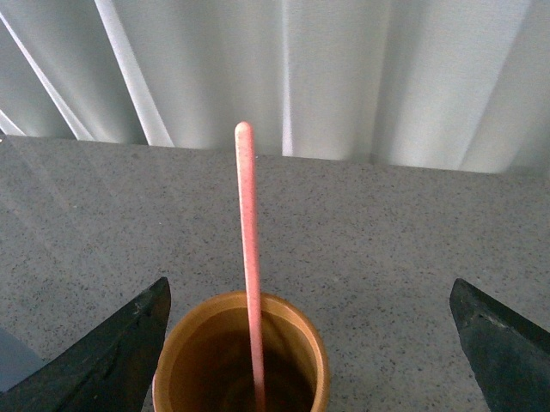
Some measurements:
**Question:** is the camera less than 15 cm away from the holder at pixel (241,355)
(Y/N)
**Answer:** N

**Question:** How far does pixel (513,392) lie from the point of view of this shot, in cm?
**Answer:** The depth of pixel (513,392) is 7.7 cm.

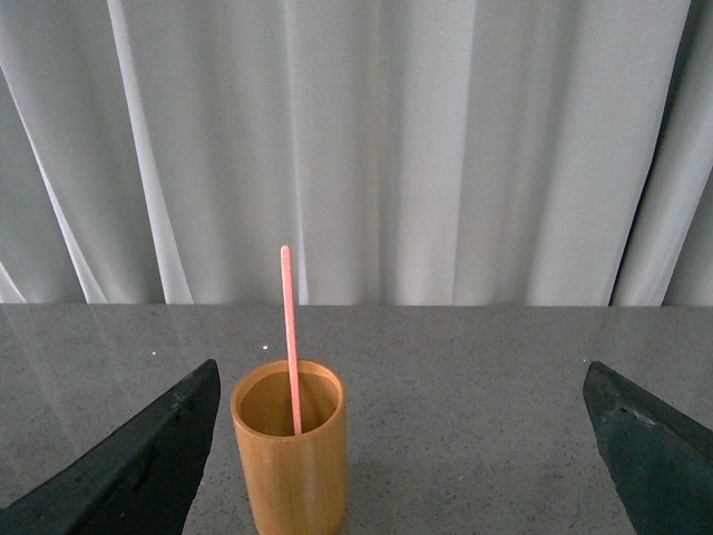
**Question:** is the camera less than 50 cm away from the chopstick at pixel (291,336)
(Y/N)
**Answer:** Y

**Question:** How far does pixel (100,51) lie from the point of view of this shot, in cm?
**Answer:** The depth of pixel (100,51) is 51.3 cm.

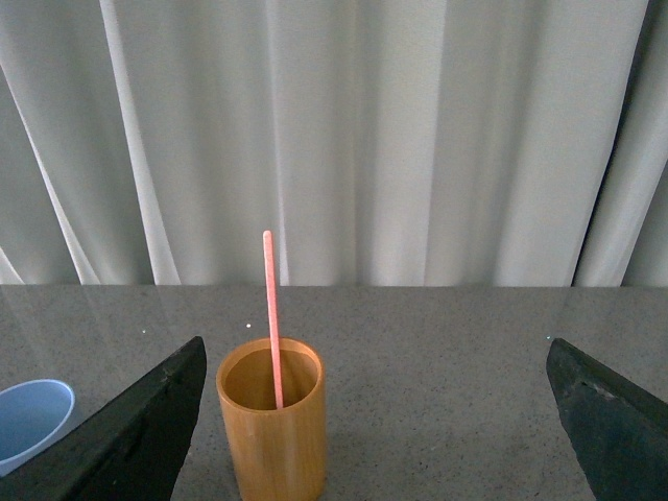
**Question:** is the camera less than 22 cm away from the near-upright chopstick at pixel (272,314)
(Y/N)
**Answer:** N

**Question:** How far does the holder at pixel (269,432) lie from the point of view of this shot, in cm?
**Answer:** The depth of the holder at pixel (269,432) is 28.9 cm.

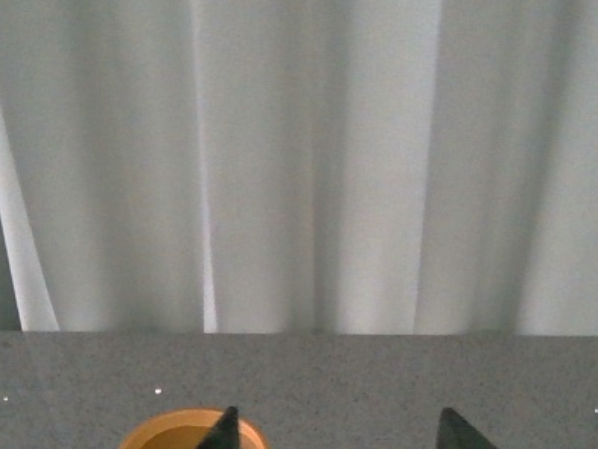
**Question:** is the camera less than 90 cm away from pixel (222,79)
(Y/N)
**Answer:** Y

**Question:** How far does pixel (189,244) lie from the point of view of this shot, in cm?
**Answer:** The depth of pixel (189,244) is 63.3 cm.

